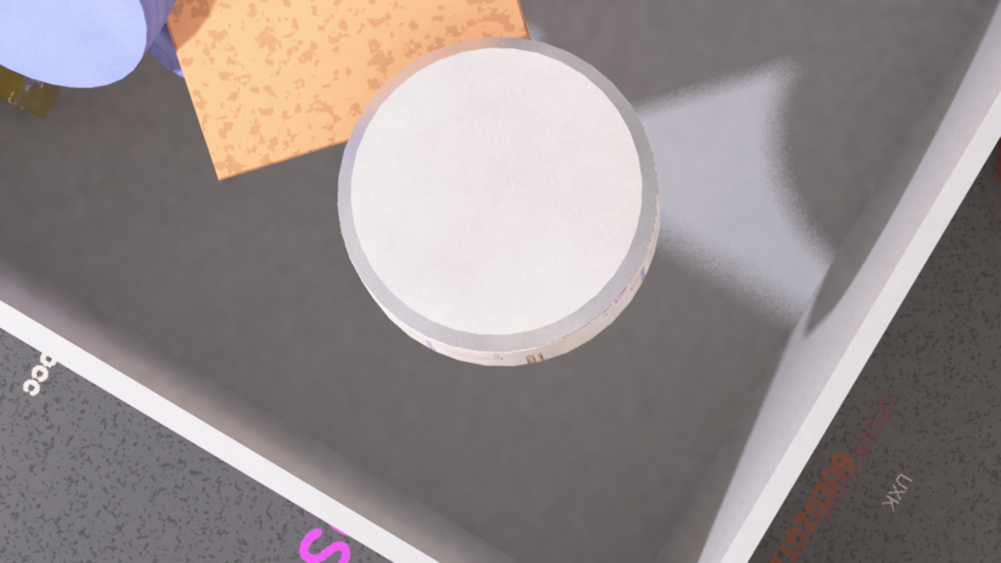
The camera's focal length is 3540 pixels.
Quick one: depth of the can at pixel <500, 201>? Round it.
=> 93 centimeters
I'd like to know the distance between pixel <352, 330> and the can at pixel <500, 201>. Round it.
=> 19 centimeters
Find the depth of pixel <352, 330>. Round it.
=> 112 centimeters
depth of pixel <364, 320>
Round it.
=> 112 centimeters
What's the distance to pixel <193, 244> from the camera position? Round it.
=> 112 centimeters
